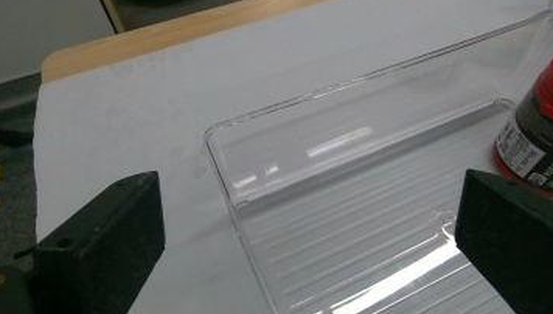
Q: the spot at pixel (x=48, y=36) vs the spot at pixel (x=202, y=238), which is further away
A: spot at pixel (x=48, y=36)
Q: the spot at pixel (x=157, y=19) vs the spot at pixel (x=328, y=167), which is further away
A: spot at pixel (x=157, y=19)
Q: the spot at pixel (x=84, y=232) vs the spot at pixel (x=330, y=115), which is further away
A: spot at pixel (x=330, y=115)
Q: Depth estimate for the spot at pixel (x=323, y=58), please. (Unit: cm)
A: 34.5
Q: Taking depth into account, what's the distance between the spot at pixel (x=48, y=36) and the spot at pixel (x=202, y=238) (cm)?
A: 134.4
